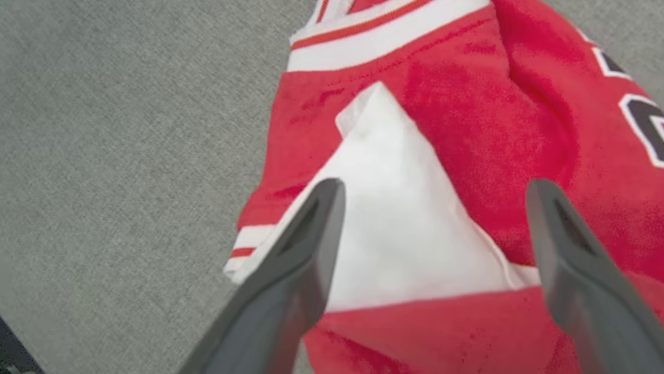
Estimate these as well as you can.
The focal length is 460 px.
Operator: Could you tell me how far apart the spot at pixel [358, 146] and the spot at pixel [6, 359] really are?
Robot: About 0.473 m
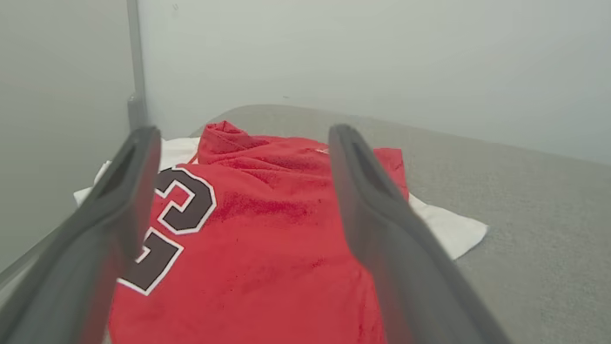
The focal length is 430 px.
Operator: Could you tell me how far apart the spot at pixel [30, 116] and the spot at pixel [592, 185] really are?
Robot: About 0.761 m
